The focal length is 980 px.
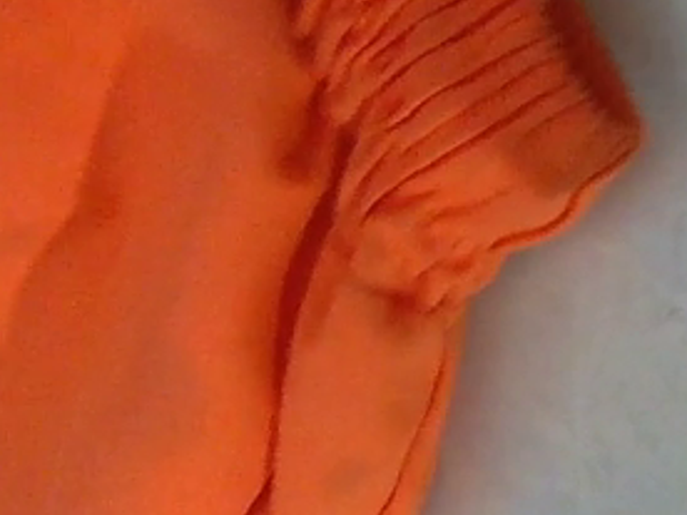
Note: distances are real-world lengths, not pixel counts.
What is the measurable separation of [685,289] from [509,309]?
0.033 m

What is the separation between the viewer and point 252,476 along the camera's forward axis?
165mm

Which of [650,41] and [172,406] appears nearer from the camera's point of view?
[650,41]

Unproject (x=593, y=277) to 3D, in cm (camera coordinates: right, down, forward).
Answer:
(3.7, 0.3, 14.3)

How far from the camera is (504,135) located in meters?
0.128

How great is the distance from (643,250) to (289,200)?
5.4 centimetres

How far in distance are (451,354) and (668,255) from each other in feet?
0.127

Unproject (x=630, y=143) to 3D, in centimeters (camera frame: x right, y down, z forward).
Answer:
(3.8, -1.5, 12.6)

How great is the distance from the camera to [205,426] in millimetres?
164

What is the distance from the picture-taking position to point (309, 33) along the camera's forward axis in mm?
144

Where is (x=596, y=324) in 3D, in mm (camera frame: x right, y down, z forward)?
(38, 10, 143)

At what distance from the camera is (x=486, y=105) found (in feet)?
0.420

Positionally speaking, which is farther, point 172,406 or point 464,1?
point 172,406

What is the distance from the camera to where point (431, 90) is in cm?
13.1

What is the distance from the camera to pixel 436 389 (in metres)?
0.151

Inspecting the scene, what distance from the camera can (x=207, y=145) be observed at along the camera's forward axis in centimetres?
15.9

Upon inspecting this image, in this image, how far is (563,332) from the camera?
0.486ft

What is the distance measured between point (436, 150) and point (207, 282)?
0.161ft
